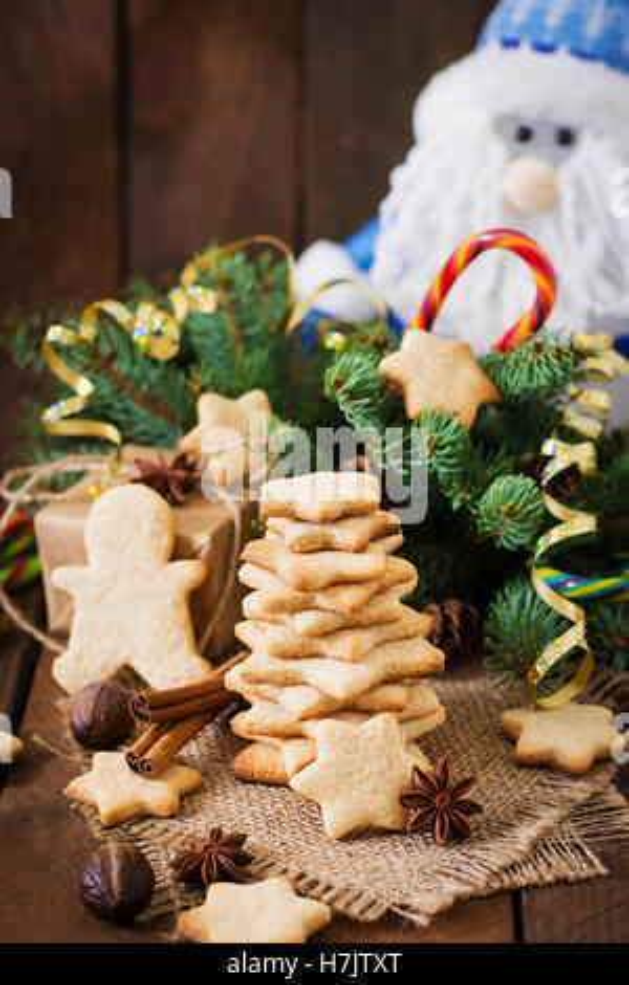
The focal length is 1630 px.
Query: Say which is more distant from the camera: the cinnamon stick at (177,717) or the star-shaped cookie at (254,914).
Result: The cinnamon stick.
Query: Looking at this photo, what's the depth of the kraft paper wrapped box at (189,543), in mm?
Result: 678 mm.
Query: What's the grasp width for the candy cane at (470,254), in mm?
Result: 53 mm.
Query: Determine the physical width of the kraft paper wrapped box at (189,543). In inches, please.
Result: 3.3 in.
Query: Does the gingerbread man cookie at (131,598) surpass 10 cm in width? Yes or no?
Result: No.
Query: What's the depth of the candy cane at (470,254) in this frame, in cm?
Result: 69.2 cm.
